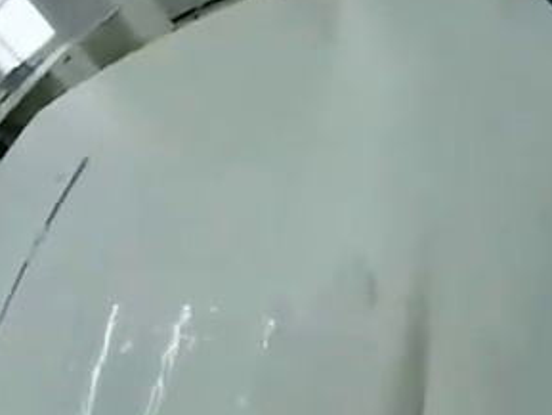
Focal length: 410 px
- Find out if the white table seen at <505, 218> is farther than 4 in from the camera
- yes
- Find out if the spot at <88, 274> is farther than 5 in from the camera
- yes
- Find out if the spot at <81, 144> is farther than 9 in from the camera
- yes
